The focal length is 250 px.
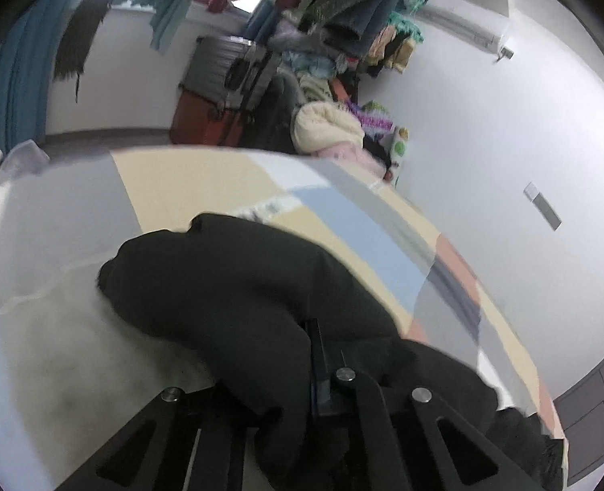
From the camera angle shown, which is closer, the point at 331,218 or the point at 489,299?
the point at 331,218

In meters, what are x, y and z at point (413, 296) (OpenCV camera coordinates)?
(0.180, 0.079, 0.364)

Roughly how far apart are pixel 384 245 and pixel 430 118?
143.2 cm

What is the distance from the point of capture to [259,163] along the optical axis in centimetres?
43.5

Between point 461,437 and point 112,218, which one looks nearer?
point 461,437

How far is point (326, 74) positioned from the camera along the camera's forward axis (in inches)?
51.13

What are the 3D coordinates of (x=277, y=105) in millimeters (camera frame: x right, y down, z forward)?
(-139, -811, 1265)

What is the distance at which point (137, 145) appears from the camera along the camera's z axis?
4.235ft

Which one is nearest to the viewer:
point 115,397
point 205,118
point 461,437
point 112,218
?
point 461,437

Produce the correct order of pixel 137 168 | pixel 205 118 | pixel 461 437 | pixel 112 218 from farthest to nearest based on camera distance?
pixel 205 118 → pixel 137 168 → pixel 112 218 → pixel 461 437

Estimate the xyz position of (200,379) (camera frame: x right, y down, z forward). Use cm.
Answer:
(-6.9, 9.0, 13.9)

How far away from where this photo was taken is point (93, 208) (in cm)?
18.5

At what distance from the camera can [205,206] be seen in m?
0.28

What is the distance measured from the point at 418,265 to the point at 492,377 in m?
0.29

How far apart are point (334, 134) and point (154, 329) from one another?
1.43 metres

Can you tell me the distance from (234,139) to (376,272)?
1.32 meters

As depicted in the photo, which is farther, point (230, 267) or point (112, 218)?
point (112, 218)

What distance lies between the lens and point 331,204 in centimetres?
45.1

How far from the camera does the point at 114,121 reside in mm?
1146

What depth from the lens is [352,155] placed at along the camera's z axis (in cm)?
131.9

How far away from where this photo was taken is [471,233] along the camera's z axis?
1.34 metres

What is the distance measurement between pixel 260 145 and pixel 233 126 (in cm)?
20.4

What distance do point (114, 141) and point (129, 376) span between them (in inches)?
69.71
